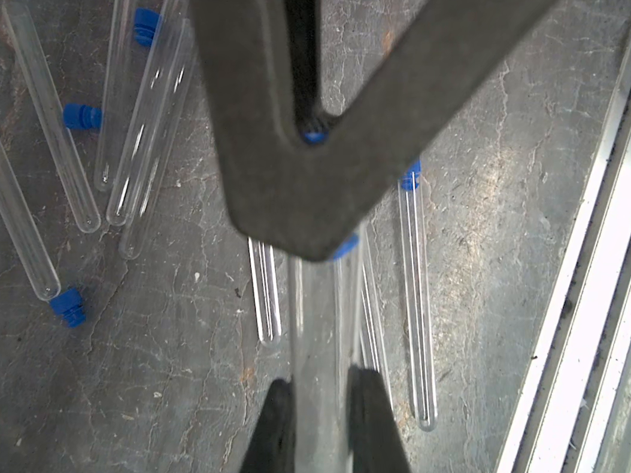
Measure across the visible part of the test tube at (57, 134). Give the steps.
Actual size ≈ 15.4 cm
Opposite edges: (10, 2), (92, 231)
Size in the image = √((92 - 10)² + (231 - 2)²) = 243 px
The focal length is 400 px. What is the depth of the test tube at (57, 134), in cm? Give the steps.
Distance from the camera = focal length × actual size / size in the image = 400 × 15.4 / 243 = 25.3 cm
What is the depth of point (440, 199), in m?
0.269
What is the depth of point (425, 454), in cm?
25.0
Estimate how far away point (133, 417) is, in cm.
24.7
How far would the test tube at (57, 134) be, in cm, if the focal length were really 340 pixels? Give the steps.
Distance from the camera = focal length × actual size / size in the image = 340 × 15.4 / 243 = 21.5 cm
